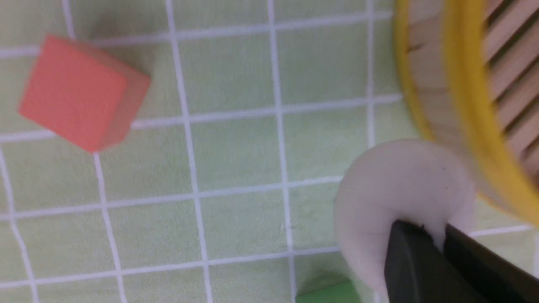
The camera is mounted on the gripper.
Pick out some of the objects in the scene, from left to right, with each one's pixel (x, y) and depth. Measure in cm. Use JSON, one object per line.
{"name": "red cube", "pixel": [91, 99], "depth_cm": 15.7}
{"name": "yellow round basket", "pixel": [468, 71], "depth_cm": 13.5}

